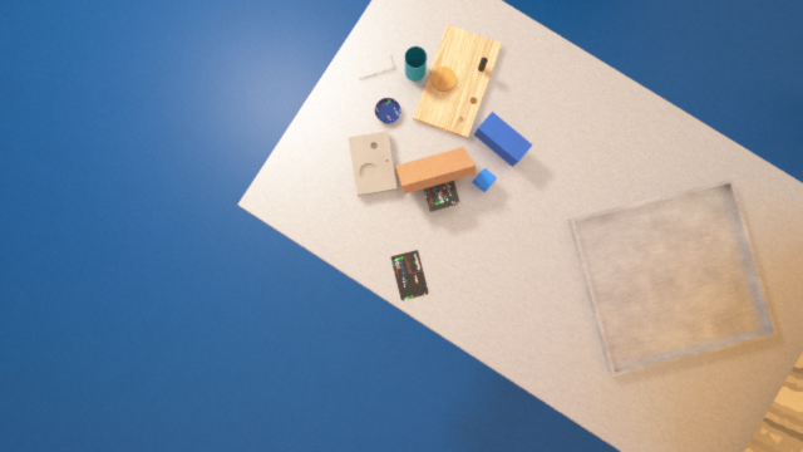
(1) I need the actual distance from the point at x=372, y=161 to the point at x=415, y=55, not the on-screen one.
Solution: 21.5 centimeters
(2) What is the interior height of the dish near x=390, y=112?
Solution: 0.8 centimeters
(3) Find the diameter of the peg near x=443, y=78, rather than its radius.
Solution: 4.6 centimeters
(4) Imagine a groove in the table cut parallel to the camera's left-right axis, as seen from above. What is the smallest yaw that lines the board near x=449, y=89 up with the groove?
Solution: 70 deg
